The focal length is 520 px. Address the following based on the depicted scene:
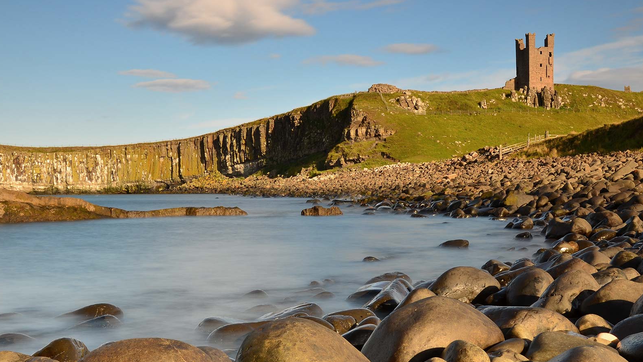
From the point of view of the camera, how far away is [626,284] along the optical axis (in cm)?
545

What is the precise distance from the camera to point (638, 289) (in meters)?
5.44

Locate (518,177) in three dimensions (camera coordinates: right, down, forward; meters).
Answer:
(9.96, -0.18, 26.23)

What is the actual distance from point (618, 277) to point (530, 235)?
8.09m

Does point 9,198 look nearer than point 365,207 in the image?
Yes

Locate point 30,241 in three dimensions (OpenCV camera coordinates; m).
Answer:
(-10.82, 2.26, 19.64)

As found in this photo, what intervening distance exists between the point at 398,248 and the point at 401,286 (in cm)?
655

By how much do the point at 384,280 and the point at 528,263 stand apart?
2511mm

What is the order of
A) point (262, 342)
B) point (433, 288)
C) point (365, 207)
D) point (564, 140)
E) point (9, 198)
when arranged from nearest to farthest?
point (262, 342), point (433, 288), point (9, 198), point (365, 207), point (564, 140)

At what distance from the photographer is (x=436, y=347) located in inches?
166

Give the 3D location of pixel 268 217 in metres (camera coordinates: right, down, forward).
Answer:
(-2.95, 2.01, 29.00)

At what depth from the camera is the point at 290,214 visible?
29.9 meters

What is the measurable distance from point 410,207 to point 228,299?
57.2ft

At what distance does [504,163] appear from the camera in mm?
35244

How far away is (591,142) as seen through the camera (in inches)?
1344

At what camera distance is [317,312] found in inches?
290

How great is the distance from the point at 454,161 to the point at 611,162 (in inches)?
820

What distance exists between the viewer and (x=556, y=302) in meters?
5.71

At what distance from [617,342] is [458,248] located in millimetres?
9459

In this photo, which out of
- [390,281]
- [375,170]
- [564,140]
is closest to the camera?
[390,281]

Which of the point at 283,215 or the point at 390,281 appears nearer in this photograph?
the point at 390,281

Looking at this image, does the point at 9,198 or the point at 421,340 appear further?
the point at 9,198

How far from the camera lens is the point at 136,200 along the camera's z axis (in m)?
76.5
